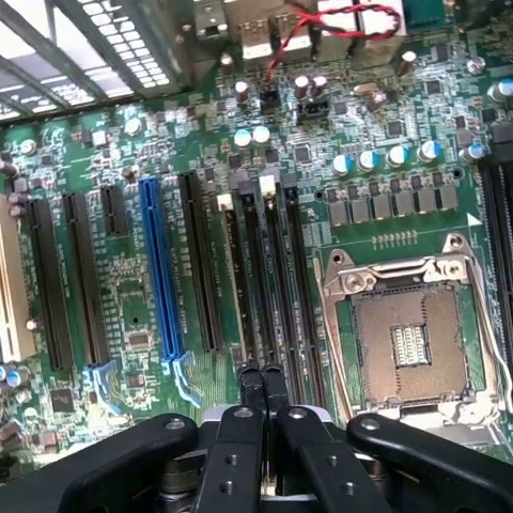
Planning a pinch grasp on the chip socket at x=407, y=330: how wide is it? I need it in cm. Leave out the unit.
4.8
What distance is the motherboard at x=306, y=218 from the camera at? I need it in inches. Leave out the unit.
8.2
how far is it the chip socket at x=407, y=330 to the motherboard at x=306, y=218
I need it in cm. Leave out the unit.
7.4
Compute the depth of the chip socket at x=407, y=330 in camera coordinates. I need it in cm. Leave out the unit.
20.4
